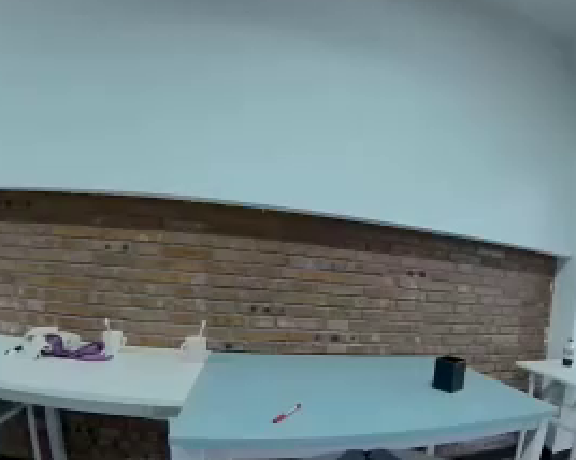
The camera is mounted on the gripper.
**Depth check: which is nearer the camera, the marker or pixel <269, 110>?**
The marker, by the look of it.

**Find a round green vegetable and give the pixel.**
This image doesn't seem to have a round green vegetable in it.

